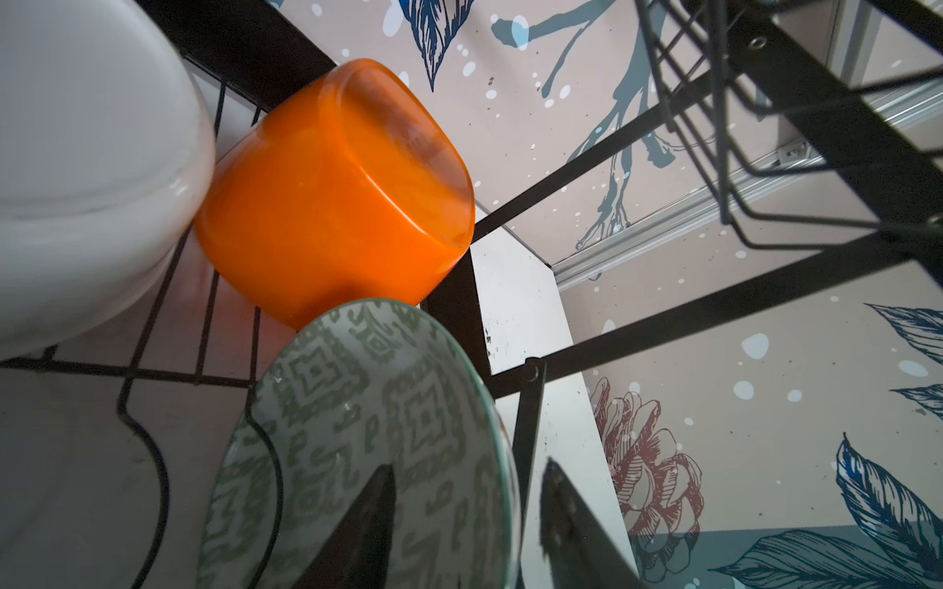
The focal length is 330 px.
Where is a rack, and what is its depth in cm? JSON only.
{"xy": [234, 38], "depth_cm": 16.4}
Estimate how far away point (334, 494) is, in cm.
12.7
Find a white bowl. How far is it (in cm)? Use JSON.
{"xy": [106, 129], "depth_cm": 8.1}
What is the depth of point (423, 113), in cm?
16.9
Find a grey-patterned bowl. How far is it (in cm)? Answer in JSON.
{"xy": [332, 399], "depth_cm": 13.4}
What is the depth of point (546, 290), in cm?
55.6
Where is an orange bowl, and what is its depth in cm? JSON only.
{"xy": [335, 217], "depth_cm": 12.3}
